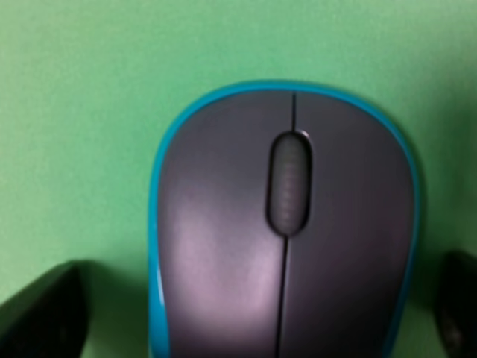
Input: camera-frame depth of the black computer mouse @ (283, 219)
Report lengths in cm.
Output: 9.0
